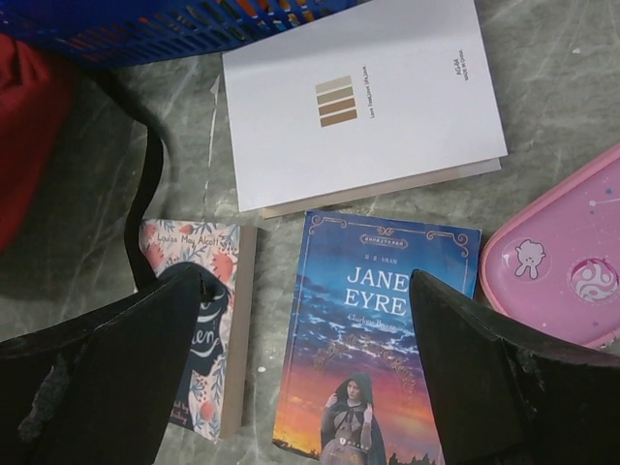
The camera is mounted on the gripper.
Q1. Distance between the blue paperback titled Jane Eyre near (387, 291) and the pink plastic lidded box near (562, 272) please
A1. About 123 mm apart.

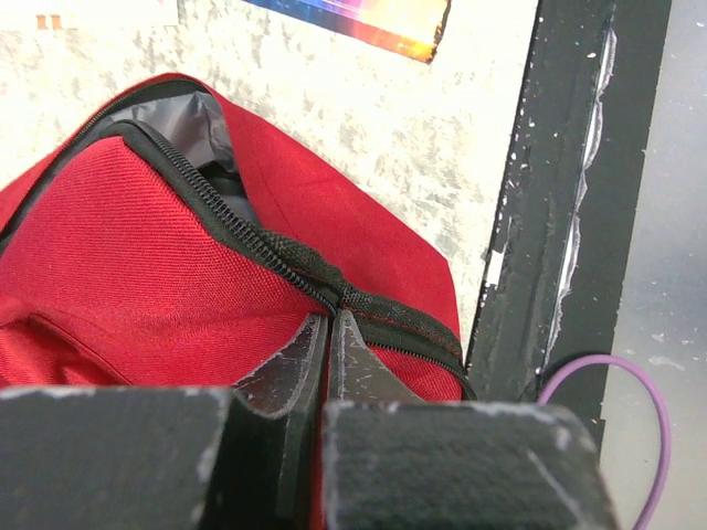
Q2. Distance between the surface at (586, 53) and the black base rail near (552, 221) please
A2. About 148 mm apart.

